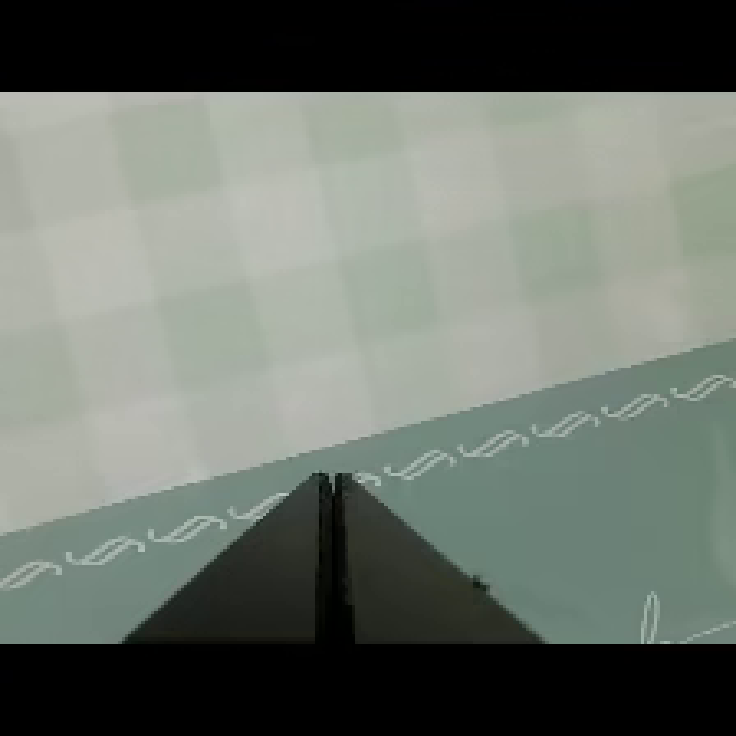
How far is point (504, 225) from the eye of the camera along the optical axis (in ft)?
1.136

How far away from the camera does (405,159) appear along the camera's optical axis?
0.337 meters

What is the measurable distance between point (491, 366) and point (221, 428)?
0.395 feet

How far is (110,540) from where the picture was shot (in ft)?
1.076

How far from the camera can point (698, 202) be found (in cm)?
36.0

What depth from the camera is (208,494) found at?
33.3 cm

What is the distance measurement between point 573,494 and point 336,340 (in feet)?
0.422

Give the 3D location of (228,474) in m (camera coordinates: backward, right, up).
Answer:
(-0.334, -0.048, -0.040)

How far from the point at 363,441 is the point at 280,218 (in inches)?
3.99

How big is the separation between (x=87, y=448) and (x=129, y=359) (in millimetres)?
41

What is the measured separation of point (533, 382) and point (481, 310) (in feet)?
0.132

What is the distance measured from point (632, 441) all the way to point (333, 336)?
146 mm

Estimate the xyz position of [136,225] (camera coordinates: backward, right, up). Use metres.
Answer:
(-0.322, -0.084, 0.064)

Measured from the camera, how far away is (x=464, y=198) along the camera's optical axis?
13.48 inches

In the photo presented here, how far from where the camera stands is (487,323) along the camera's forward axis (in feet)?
1.142

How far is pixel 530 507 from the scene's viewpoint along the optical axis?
35.5cm

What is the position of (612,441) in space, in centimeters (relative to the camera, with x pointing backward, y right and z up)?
(-35.9, 12.3, -2.8)

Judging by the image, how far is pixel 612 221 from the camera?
0.354 metres
